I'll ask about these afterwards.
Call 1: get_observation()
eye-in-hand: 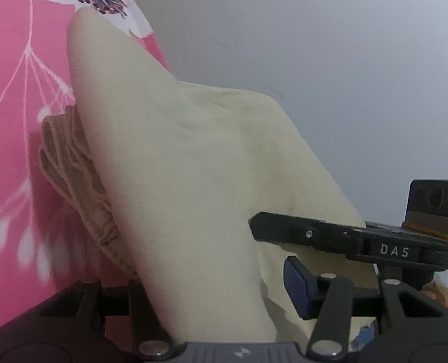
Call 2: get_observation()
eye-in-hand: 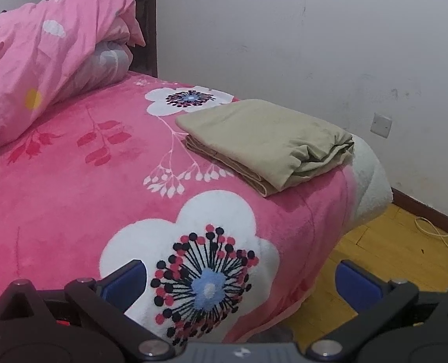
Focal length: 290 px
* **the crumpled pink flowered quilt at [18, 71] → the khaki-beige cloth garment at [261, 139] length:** 61.9 cm.
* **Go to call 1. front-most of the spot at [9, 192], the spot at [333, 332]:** The spot at [333, 332].
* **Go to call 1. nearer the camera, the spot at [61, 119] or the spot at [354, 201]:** The spot at [61, 119].
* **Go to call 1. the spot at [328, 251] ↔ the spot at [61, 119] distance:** 18.0 cm.
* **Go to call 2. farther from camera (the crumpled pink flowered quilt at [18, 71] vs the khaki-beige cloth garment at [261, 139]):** The crumpled pink flowered quilt.
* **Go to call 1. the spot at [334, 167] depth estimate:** 98.7 cm.
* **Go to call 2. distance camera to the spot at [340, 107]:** 119.3 cm.
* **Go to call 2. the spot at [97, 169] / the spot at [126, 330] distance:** 45.0 cm.
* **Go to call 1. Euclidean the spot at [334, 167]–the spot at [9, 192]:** 99.9 cm.
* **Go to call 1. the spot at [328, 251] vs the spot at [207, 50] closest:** The spot at [328, 251].
